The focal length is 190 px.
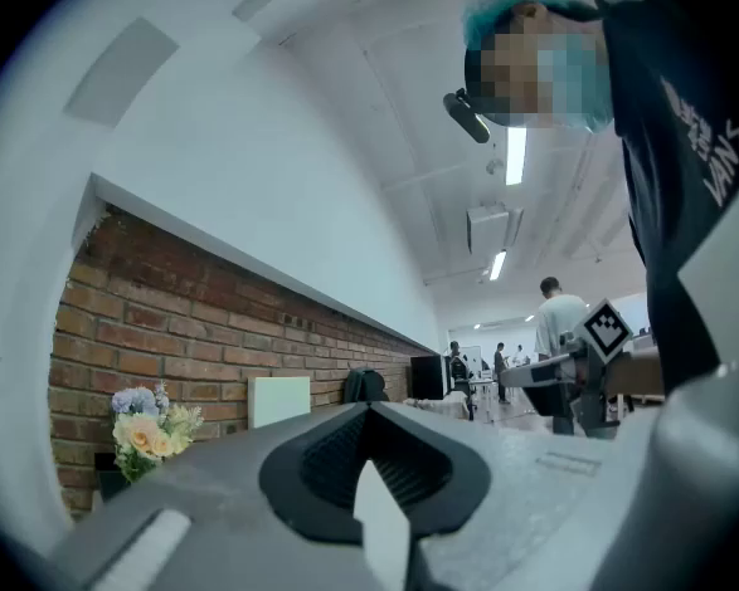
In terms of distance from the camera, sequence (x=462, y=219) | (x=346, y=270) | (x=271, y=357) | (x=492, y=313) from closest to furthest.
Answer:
(x=271, y=357)
(x=346, y=270)
(x=462, y=219)
(x=492, y=313)

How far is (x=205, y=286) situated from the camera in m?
0.470

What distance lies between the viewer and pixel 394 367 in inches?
68.93

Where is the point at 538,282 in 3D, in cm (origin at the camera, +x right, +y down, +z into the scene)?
(430.4, -38.7, 397.2)

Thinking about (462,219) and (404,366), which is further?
(462,219)

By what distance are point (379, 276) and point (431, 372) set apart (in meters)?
1.200

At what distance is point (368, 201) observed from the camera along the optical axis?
1.556m

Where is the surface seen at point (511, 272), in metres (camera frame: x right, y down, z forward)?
(3.567, -0.618, 4.166)

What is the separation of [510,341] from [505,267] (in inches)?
76.55

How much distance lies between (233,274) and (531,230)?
4.236 m

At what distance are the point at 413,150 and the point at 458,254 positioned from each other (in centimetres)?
229.9

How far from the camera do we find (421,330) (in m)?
2.551

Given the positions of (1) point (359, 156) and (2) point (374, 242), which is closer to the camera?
(2) point (374, 242)

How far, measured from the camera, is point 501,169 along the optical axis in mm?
1609

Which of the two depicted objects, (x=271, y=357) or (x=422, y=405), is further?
(x=422, y=405)

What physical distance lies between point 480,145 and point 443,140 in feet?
1.376

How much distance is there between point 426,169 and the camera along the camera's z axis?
1.943 meters

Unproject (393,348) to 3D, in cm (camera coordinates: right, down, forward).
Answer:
(23.9, 52.9, 182.4)

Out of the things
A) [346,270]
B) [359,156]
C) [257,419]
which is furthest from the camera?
[359,156]

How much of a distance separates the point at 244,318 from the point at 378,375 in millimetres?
866

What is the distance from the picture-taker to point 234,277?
567 millimetres

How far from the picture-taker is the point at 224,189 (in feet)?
1.392

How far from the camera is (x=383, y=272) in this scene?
1528 mm
